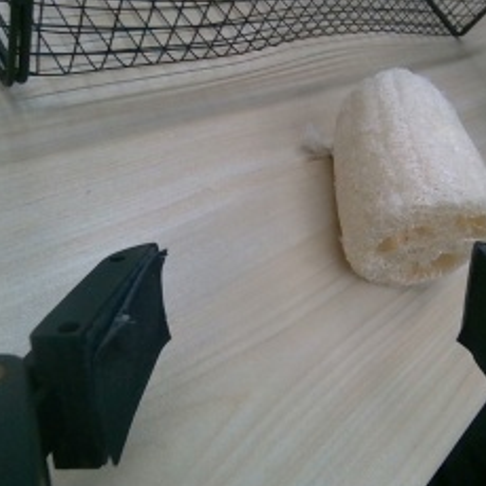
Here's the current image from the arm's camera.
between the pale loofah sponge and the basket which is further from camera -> the basket
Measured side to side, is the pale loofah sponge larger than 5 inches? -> no
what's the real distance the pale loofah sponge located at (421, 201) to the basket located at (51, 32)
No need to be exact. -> 6 inches
